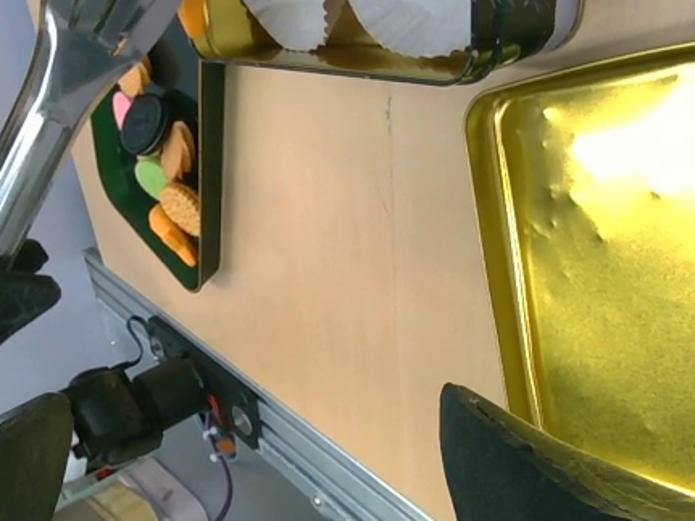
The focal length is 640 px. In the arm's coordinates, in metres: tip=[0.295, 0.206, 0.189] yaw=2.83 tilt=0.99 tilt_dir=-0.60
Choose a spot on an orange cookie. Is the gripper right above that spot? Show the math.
Orange cookie: pixel (181, 202)
Spot straight below the gripper: (639, 215)
Offset right in the image ≈ -0.304 m
Offset up in the image ≈ -0.106 m, ignoring height (the point only appears above the landing spot because of the viewpoint)
Image right, in the arm's axes = (cos(yaw), sin(yaw)) = (cos(2.83), sin(2.83)) = (-0.952, 0.307)
Image up, in the arm's axes = (-sin(yaw), cos(yaw)) = (-0.307, -0.952)
Move = offset right × image right + offset up × image up = -0.304 × (-0.952, 0.307) + (-0.106) × (-0.307, -0.952) = (0.322, 0.008) m
Target = tip + move = (0.295, 0.206) + (0.322, 0.008) = (0.617, 0.214) m
Distance to move = √(0.322² + 0.008²) = 0.322 m
Lined up (within 0.02 m)? 0.322 ≥ 0.02, so no
